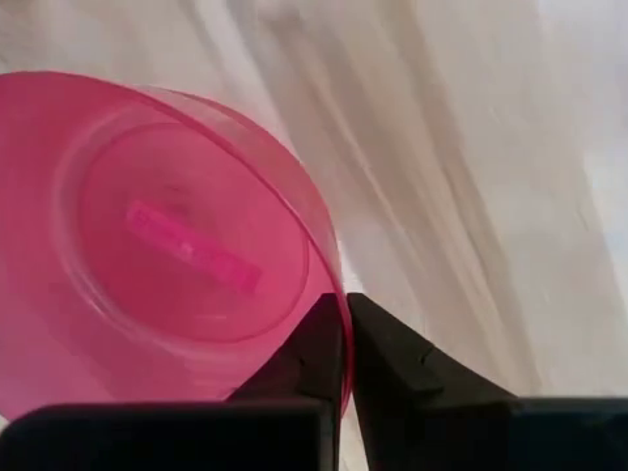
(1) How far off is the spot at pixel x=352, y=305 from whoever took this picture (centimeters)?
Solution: roughly 9.6 cm
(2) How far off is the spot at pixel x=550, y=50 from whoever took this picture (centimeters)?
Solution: roughly 14.2 cm
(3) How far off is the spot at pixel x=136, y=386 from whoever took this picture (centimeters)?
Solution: roughly 13.8 cm
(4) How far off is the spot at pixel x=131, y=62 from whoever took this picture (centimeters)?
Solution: roughly 15.3 cm
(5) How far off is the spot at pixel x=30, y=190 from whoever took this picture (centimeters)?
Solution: roughly 12.8 cm
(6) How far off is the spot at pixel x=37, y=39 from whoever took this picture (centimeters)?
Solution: roughly 15.3 cm
